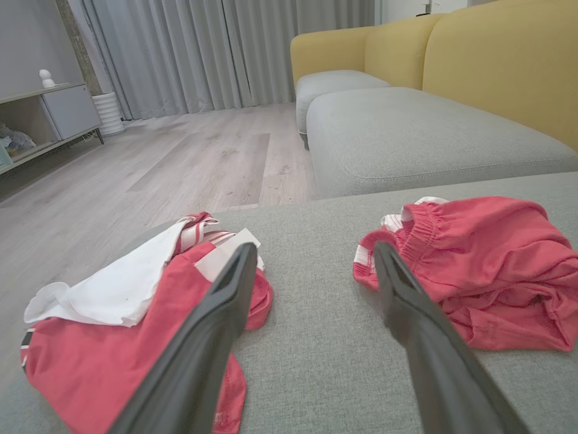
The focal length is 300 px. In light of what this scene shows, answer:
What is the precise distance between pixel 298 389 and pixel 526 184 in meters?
0.44

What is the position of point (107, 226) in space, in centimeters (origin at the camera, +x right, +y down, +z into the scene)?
(-77.7, 4.1, 131.6)

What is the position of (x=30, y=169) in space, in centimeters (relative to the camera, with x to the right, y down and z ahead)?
(-191.9, -35.6, 229.2)

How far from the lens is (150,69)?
11.191 feet

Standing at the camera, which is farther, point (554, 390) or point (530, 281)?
point (530, 281)

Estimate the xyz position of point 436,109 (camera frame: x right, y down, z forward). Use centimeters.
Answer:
(46.1, -33.9, 89.0)

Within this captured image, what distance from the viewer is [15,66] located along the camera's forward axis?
2.25m

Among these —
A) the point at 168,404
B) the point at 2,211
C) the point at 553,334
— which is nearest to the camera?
the point at 168,404

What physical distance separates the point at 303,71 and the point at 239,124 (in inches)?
30.72

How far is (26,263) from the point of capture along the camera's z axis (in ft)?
3.75

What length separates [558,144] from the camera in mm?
613

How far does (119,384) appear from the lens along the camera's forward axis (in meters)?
0.20

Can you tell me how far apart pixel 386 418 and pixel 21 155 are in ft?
8.33

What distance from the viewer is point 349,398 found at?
0.19 meters

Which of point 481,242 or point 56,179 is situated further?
point 56,179

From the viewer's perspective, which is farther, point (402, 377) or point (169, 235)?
point (169, 235)

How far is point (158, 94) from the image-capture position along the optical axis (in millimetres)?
3531

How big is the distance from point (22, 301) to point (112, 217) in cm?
51.4

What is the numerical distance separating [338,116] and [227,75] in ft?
9.40

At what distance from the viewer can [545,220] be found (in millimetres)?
240

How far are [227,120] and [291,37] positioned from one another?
1.21m

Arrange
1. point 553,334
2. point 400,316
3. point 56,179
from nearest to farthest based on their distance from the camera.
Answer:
point 400,316 < point 553,334 < point 56,179

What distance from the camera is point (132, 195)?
5.199ft
